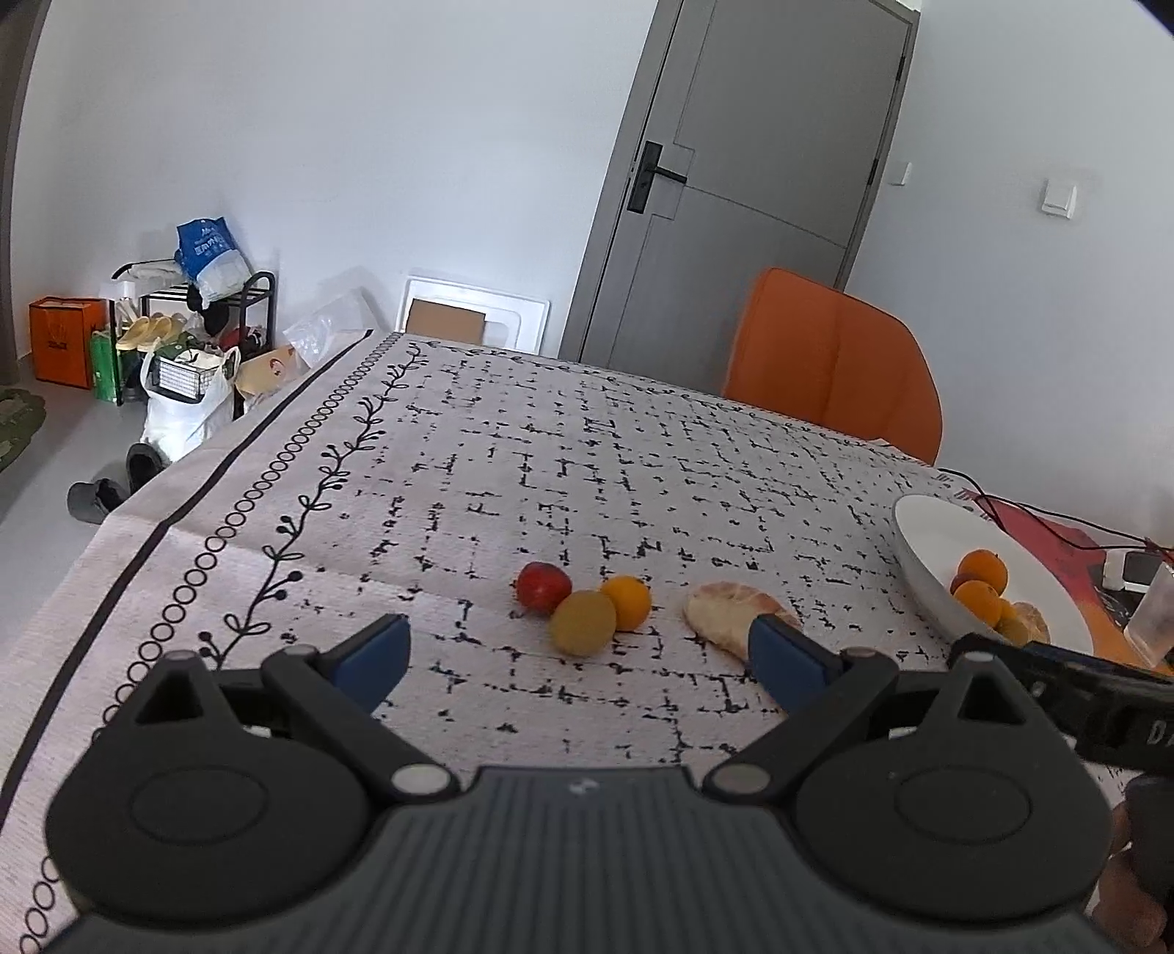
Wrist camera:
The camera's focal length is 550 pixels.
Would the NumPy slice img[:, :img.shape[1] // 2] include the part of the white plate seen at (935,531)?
no
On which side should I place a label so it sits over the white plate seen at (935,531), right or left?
right
